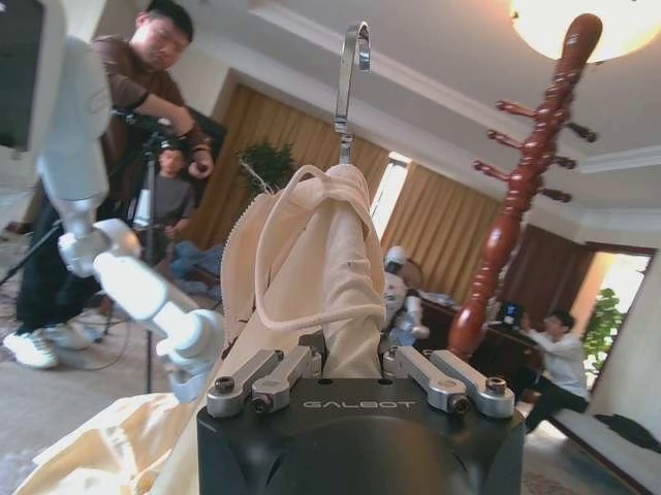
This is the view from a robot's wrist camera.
Measure how far the spot at (276, 105) and the spot at (539, 177) are from each other.
[1] 2.31m
[2] 4.68m
-> [2]
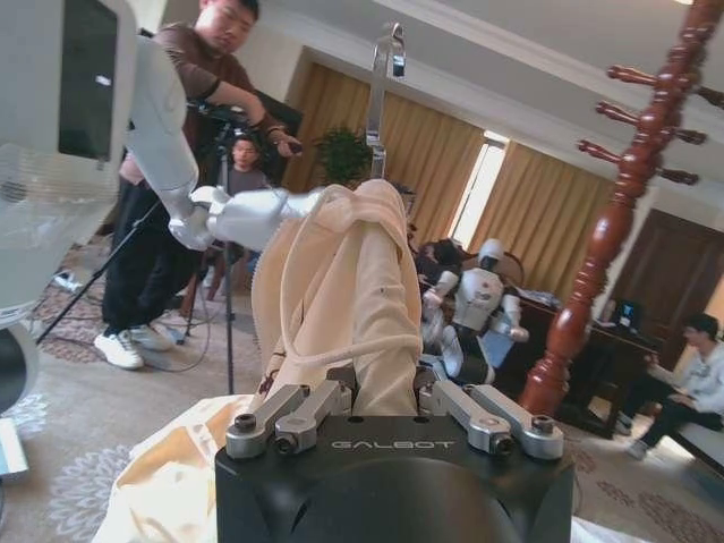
Measure how far the spot at (499, 180) and the spot at (695, 60) are from each other.
[1] 2.41m
[2] 4.63m
[3] 8.87m
-> [2]
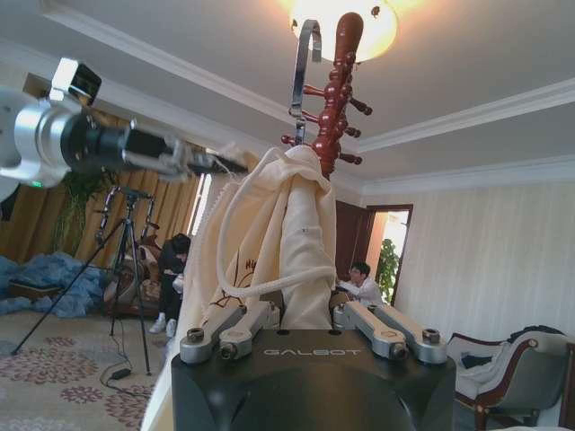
Measure how far the spot at (492, 180) and the spot at (92, 17) are from each other.
[1] 1.26m
[2] 4.31m
[3] 2.33m
-> [2]
